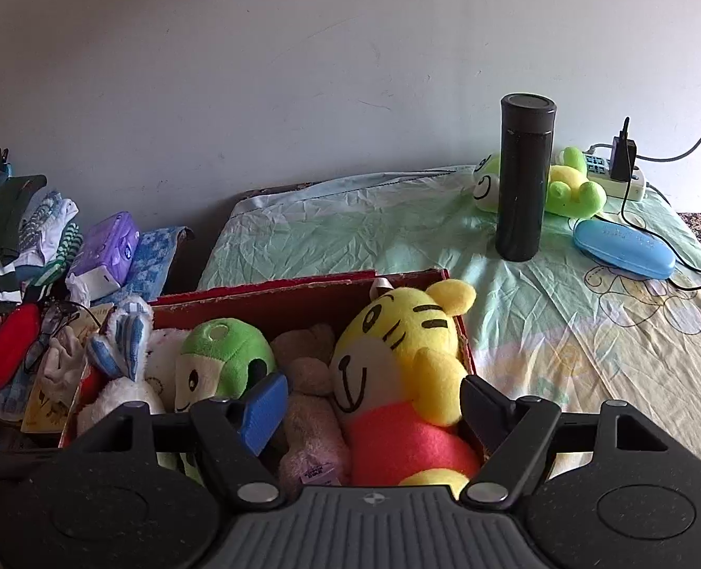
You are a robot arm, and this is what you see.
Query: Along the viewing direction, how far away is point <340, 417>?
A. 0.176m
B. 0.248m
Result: B
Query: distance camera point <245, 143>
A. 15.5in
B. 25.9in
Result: B
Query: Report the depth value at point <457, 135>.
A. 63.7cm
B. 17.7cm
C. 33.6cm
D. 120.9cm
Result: A
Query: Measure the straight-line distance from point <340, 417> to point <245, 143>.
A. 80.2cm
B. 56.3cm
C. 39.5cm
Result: B
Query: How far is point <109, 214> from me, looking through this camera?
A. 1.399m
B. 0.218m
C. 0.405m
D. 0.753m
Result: D
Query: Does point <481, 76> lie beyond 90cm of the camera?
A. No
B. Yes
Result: A
